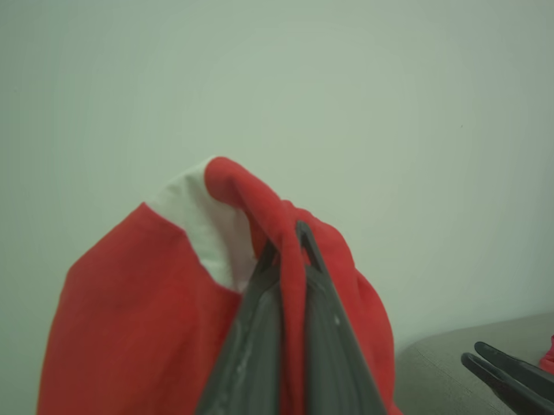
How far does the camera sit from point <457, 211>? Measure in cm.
71.2 cm.
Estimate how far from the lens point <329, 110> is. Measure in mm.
585 mm.
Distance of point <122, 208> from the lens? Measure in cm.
50.8 cm.
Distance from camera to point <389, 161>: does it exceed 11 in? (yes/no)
Yes.
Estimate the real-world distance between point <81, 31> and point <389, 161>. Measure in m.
0.626 m.
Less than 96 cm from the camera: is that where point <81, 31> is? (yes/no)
Yes.
